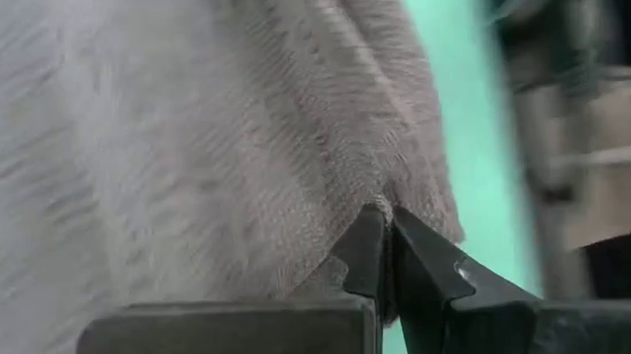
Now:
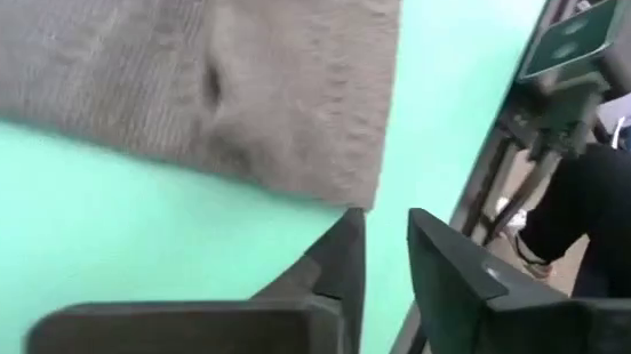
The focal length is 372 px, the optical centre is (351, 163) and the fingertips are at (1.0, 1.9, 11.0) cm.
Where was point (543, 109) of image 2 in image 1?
[533, 32]
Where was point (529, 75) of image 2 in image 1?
[505, 13]
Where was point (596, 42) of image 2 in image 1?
out of view
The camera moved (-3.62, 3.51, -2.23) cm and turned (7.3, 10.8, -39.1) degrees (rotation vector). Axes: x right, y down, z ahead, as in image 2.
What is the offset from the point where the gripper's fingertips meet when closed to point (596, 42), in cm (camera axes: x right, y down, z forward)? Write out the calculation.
Same point in image 1: out of view, so can't triangulate
Estimated depth: about 15.9 cm
Right of the camera: about 10.6 cm
Down from the camera: about -5.3 cm
From the fingertips = (right, down, depth) - fingertips = (10.6, -5.3, 15.9) - (1.0, 1.9, 11.0) = (9.6, -7.2, 4.9) cm
Between the fingers? no
